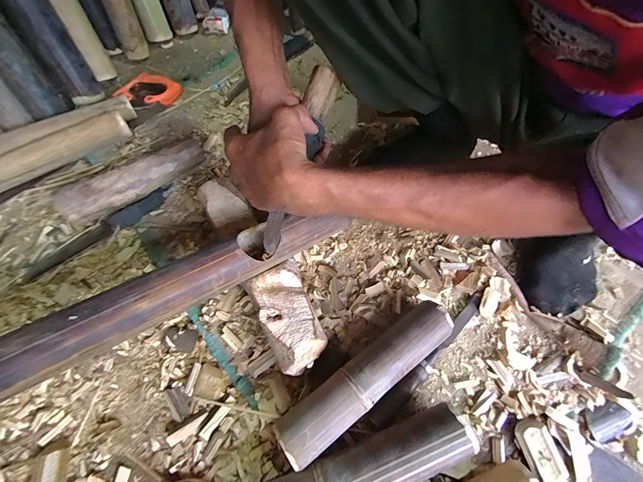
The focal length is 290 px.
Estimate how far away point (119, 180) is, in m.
0.508
